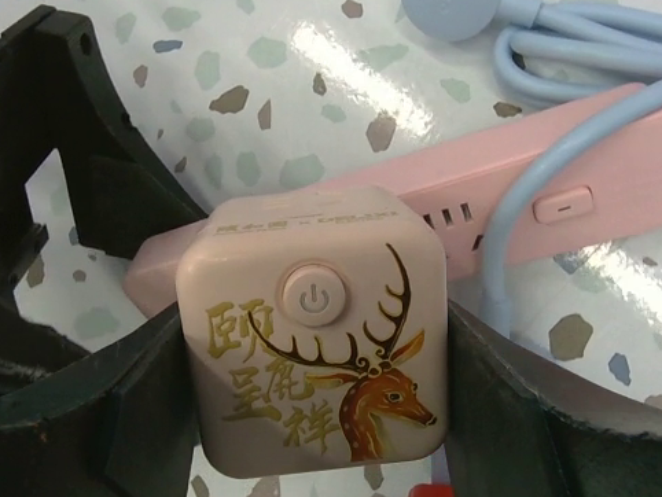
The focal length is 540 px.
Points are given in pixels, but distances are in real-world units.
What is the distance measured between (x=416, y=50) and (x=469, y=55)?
2.2cm

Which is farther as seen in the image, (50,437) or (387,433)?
(387,433)

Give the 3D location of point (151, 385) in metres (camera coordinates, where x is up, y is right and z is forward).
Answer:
(-0.025, -0.032, 0.097)

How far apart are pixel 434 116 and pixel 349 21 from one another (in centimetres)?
5.7

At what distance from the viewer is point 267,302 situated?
111 mm

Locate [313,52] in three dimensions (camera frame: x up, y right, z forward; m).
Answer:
(0.087, -0.008, 0.239)

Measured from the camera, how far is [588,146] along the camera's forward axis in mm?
158

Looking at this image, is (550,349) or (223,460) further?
(550,349)

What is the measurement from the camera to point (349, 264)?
0.112m

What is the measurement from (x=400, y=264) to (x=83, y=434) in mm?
67

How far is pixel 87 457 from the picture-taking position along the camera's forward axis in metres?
0.072

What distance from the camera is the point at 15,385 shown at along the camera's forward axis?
0.152 meters

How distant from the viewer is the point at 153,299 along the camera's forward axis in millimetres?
203

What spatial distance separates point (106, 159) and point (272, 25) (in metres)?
0.098

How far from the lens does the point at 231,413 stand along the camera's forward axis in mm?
113

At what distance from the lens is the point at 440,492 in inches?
7.35

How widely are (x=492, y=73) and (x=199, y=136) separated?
0.439 ft

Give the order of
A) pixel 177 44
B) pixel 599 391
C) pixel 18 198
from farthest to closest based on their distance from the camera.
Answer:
pixel 177 44 > pixel 18 198 > pixel 599 391

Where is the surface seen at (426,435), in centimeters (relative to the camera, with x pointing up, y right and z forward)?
(-4.0, 2.0, 11.6)

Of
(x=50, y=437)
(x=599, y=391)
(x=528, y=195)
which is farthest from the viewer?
(x=528, y=195)

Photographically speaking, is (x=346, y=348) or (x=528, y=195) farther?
(x=528, y=195)

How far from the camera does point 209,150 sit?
25.3 centimetres
